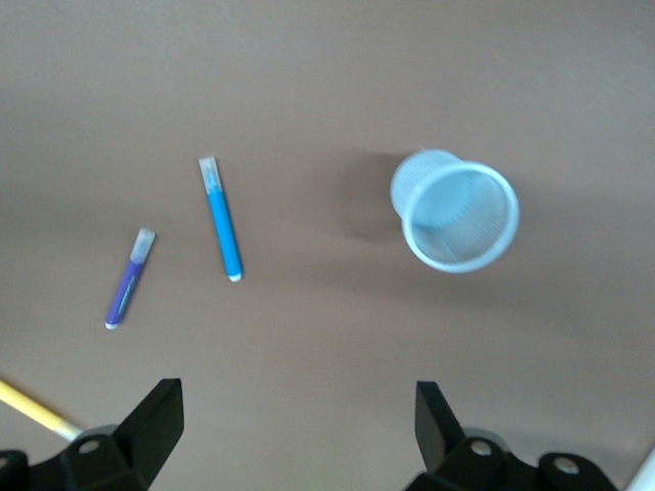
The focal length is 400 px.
The distance between the lens and the blue marker located at x=221, y=230 is 412 mm.
A straight line from the blue marker located at x=221, y=230 to the surface at x=318, y=406 would be 259 mm long.
From where the picture was taken, the blue cup located at x=455, y=209 is about 404 mm away.
As for the surface at x=544, y=456 and the surface at x=400, y=227, the farther away is the surface at x=400, y=227.
The distance between the camera and the surface at x=52, y=446 comes out to 536 mm.
From the viewpoint of this photo, the surface at x=194, y=281 is 443 mm away.
Between the surface at x=605, y=99 and the surface at x=292, y=442, the lens is nearest to the surface at x=605, y=99.
The distance from the camera to the surface at x=318, y=406 is 505 mm.
